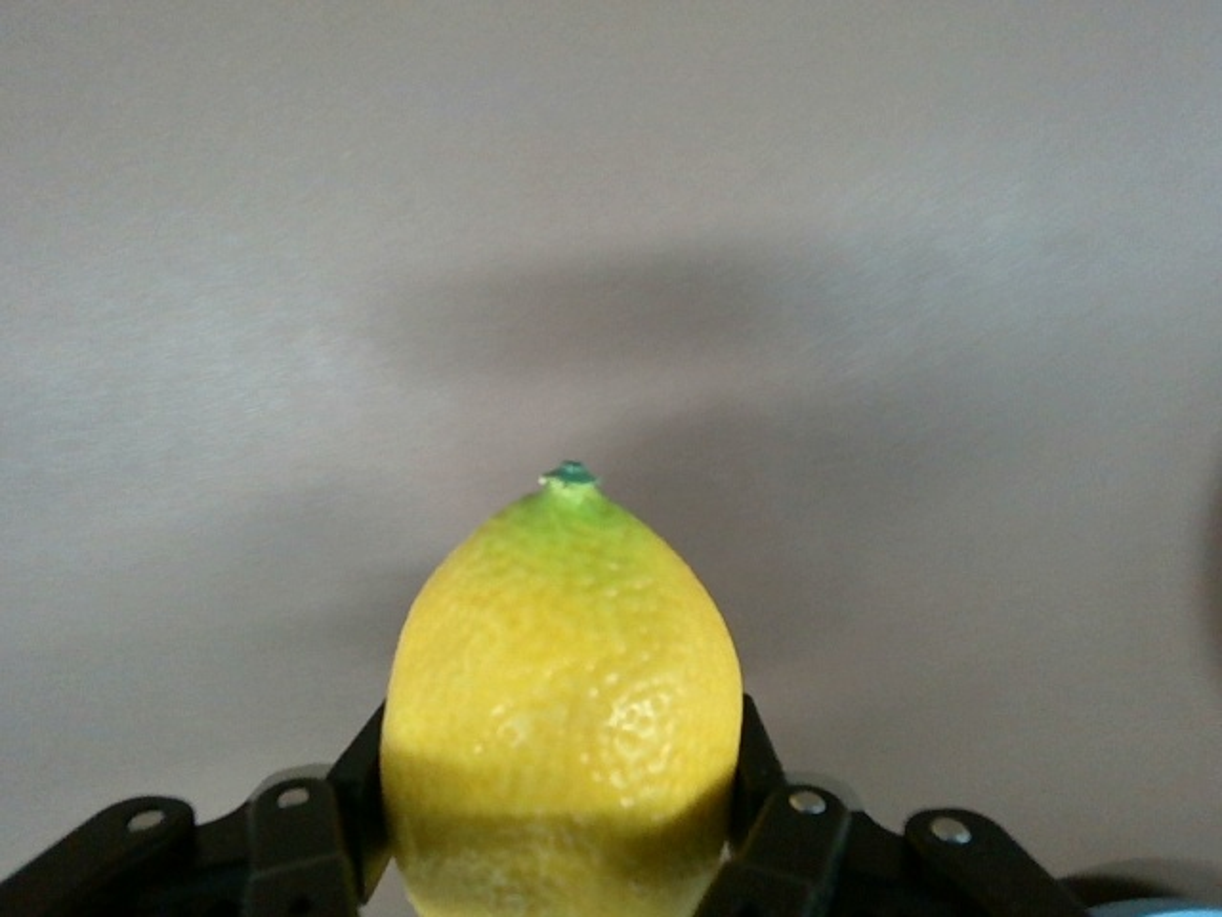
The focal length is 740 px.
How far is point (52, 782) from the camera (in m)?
0.215
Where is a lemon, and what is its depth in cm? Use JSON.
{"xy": [562, 725], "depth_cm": 10.1}
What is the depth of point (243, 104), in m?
0.195
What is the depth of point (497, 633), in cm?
10.7
